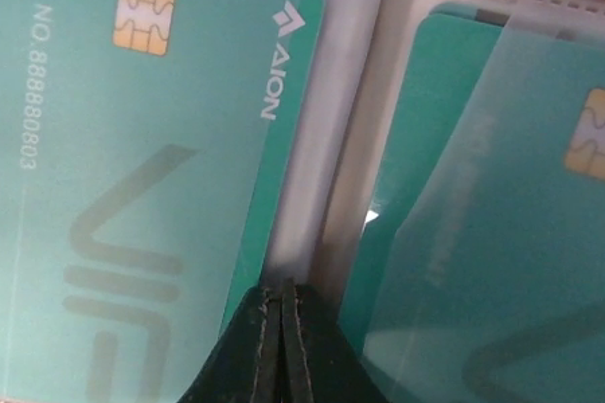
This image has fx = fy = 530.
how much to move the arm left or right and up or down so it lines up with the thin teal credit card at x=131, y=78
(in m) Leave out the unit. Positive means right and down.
[-0.024, -0.043]

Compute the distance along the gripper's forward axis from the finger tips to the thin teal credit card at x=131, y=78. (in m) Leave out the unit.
0.009

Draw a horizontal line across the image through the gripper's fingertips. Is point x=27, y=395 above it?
no

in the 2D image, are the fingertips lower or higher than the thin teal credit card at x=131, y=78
lower

